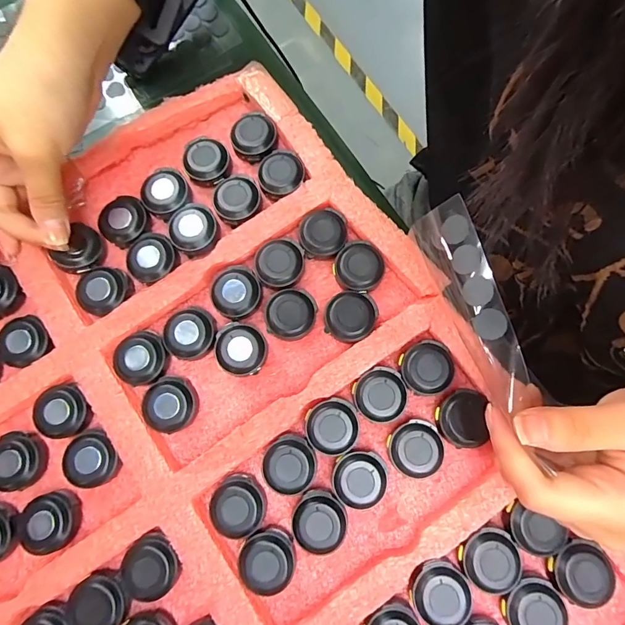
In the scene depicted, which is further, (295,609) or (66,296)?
(66,296)

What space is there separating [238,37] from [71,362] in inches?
10.01

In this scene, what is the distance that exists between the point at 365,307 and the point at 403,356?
0.117 feet

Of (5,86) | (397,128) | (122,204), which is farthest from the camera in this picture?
(397,128)

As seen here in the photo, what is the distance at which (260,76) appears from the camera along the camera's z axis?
10.16 inches

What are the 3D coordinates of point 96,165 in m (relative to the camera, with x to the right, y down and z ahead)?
(-0.138, -0.094, 0.255)

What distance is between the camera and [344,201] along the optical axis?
242 mm

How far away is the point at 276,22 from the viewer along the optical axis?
1355 millimetres

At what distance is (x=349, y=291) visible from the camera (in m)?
0.232

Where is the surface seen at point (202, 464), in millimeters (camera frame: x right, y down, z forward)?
(-59, 82, 215)

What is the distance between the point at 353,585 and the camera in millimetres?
203

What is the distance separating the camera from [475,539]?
0.675 ft

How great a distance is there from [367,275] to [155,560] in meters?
0.188

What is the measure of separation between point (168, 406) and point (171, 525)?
6.1 centimetres

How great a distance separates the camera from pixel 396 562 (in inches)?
8.03

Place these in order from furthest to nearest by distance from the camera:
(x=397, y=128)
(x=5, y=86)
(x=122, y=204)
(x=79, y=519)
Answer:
(x=397, y=128) > (x=122, y=204) > (x=79, y=519) > (x=5, y=86)

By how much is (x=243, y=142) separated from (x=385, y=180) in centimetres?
93.2

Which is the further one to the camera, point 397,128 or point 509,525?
point 397,128

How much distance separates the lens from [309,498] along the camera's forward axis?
0.211 metres

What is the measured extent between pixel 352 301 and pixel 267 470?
0.103 metres

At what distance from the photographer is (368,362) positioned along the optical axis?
22.4 centimetres

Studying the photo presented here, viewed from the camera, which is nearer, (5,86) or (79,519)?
(5,86)

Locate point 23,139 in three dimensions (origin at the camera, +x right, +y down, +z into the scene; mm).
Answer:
(-140, -84, 194)
